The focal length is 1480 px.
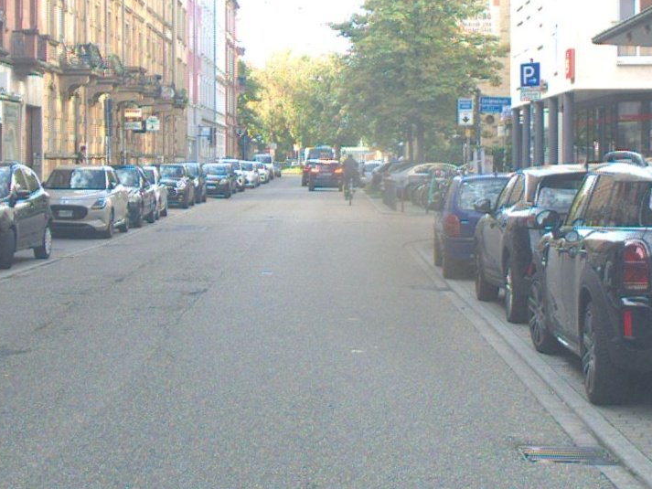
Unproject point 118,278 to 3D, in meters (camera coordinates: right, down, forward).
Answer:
(-2.69, 0.42, 19.09)

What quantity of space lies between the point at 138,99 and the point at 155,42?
1396 cm

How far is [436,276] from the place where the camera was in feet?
68.5

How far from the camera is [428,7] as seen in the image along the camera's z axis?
209ft

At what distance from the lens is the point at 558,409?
975cm

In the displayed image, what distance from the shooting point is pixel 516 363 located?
11895mm

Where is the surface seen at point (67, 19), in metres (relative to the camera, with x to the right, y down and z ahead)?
(-9.21, -7.65, 51.91)

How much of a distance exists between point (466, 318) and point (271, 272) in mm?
5814

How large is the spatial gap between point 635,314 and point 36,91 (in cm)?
3841

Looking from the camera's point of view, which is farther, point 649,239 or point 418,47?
point 418,47

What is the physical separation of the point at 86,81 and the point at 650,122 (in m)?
19.2

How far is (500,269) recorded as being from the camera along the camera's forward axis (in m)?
16.0

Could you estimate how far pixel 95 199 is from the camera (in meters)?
30.7

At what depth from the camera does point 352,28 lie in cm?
6622

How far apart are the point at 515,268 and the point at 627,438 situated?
6.41 m

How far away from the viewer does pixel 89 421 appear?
28.4 ft

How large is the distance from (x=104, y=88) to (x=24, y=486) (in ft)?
165

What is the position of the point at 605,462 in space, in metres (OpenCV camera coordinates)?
(1.48, 1.10, 8.02)

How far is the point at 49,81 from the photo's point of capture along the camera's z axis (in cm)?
4832
